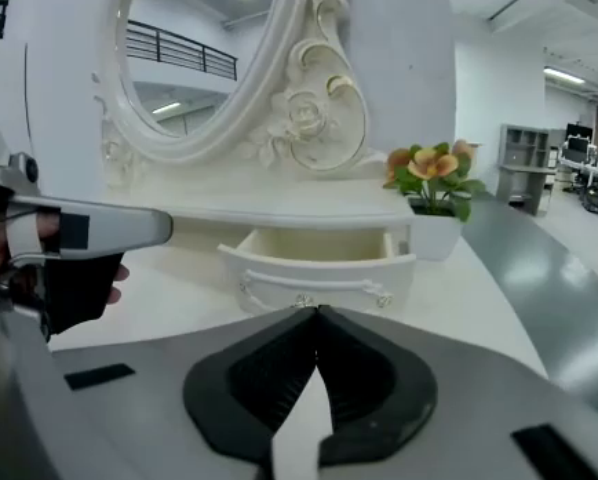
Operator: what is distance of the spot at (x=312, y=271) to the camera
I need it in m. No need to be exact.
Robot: Roughly 0.16 m.
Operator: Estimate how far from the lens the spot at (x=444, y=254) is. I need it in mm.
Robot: Roughly 231 mm.
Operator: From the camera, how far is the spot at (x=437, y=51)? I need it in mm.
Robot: Roughly 186 mm.
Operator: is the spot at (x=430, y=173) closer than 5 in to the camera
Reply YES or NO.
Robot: NO.
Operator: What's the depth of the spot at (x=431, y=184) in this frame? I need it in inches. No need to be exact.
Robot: Roughly 8 in.
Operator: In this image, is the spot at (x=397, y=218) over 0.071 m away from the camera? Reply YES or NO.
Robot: YES.
